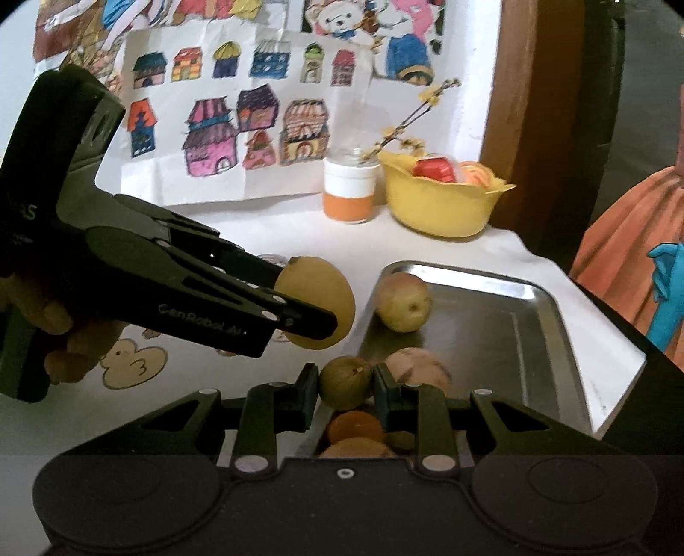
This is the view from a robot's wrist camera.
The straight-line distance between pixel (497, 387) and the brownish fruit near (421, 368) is 9 centimetres.
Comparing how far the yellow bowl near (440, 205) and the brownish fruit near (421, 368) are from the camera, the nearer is the brownish fruit.
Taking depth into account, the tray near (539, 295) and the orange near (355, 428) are 27 centimetres apart.
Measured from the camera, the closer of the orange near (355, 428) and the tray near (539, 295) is the orange.
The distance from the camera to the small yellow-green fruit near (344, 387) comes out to 13 centimetres.
